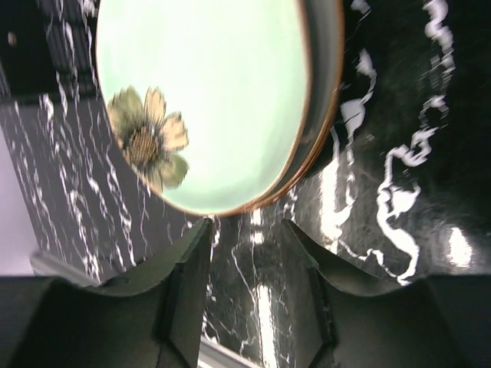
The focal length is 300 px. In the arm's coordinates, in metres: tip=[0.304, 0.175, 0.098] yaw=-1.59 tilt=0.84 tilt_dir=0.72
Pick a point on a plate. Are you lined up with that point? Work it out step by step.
Plate: at (205, 80)
Spot straight below the gripper: (319, 185)
Gap right in the picture ≈ -0.074 m
Gap up in the picture ≈ 0.075 m
Picture right, in the arm's axes = (cos(yaw), sin(yaw)) = (cos(-1.59), sin(-1.59)) = (-0.019, -1.000)
Picture up, in the arm's axes = (-sin(yaw), cos(yaw)) = (1.000, -0.019)
Move = gap right · picture right + gap up · picture up = -0.074 · (-0.019, -1.000) + 0.075 · (1.000, -0.019) = (0.076, 0.073) m
Goal = tip + move = (0.304, 0.175) + (0.076, 0.073) = (0.380, 0.248) m
Length of the move = √(0.076² + 0.073²) = 0.105 m
Lined up (within 0.02 m)? 0.105 ≥ 0.02, so no
